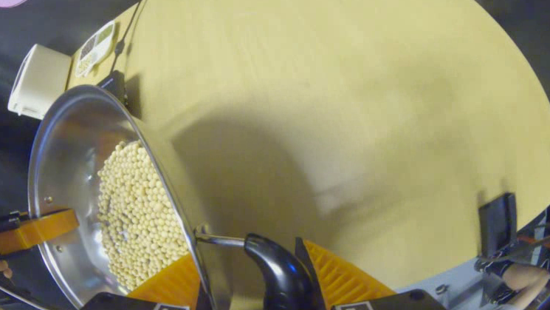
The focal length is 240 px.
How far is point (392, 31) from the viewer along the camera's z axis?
0.257m

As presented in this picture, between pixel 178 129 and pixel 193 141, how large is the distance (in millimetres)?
36

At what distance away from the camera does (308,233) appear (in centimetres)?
25.0

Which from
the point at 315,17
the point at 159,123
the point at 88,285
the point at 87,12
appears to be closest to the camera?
the point at 88,285

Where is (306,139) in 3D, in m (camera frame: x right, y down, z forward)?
(0.036, -0.020, 0.268)

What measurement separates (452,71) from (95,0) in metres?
0.783

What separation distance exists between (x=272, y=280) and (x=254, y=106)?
9.33 inches

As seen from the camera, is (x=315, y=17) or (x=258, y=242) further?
(x=315, y=17)

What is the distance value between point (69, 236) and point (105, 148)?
0.506ft

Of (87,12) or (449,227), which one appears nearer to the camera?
(449,227)

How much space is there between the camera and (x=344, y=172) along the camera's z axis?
0.251 meters

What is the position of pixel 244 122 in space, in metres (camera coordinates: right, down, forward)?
(-0.038, -0.046, 0.292)

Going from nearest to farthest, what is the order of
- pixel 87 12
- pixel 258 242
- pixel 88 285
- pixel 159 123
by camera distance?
1. pixel 258 242
2. pixel 88 285
3. pixel 159 123
4. pixel 87 12

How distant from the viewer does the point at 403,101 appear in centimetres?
24.3

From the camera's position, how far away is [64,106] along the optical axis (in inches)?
6.59

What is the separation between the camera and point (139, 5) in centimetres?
43.2

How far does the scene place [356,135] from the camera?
253mm

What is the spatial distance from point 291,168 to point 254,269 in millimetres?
143

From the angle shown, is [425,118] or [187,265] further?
[425,118]

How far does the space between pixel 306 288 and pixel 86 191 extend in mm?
292

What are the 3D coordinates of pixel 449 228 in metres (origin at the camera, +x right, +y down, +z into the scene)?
(0.203, 0.096, 0.206)

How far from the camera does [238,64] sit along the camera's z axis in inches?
12.19

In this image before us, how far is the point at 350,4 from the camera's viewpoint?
27.9cm
